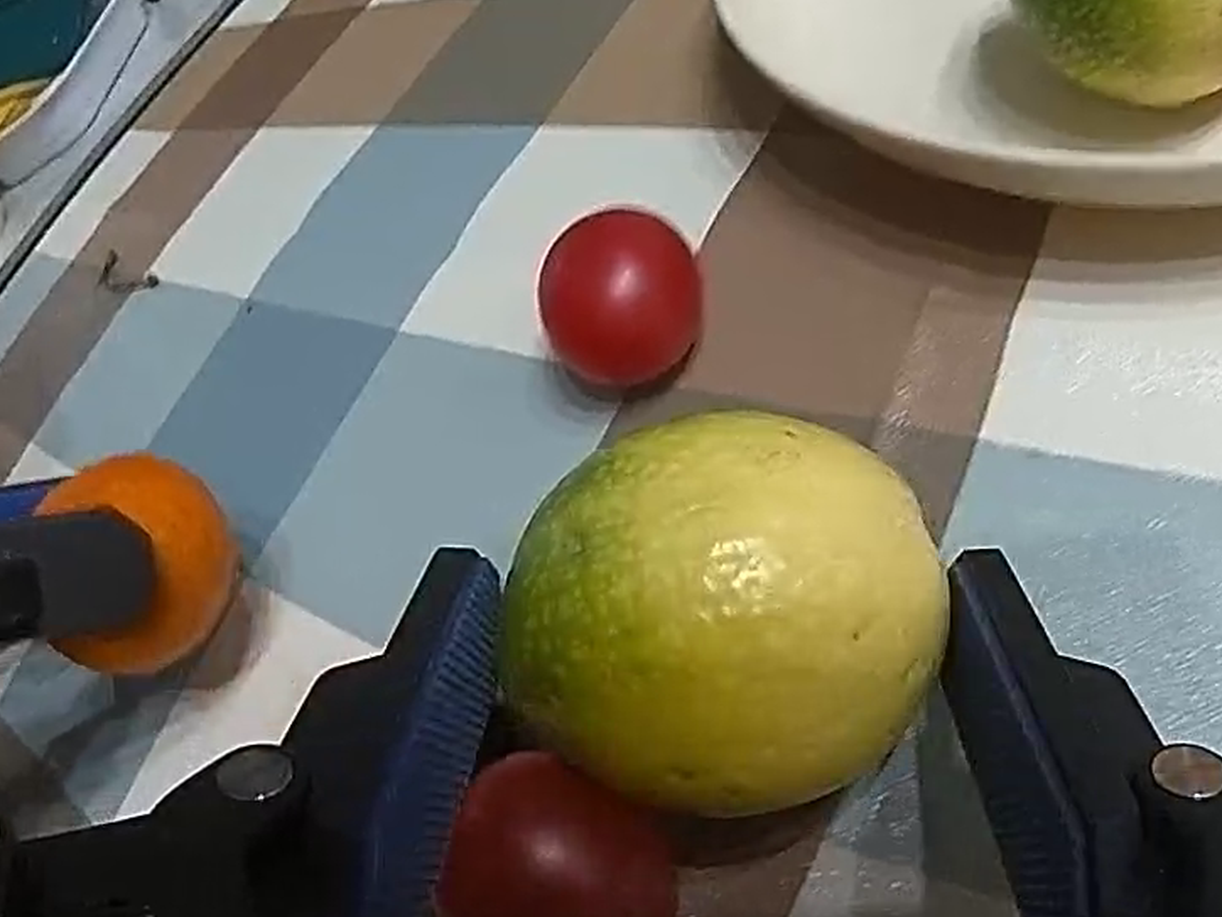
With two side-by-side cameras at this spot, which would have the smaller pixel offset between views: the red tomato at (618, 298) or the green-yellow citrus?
the red tomato
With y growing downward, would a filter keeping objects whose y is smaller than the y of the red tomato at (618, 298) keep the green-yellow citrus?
no
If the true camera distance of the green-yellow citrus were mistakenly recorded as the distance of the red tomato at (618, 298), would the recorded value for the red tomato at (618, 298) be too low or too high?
too low
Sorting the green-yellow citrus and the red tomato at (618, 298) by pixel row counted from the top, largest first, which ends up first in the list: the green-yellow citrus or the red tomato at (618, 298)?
the green-yellow citrus
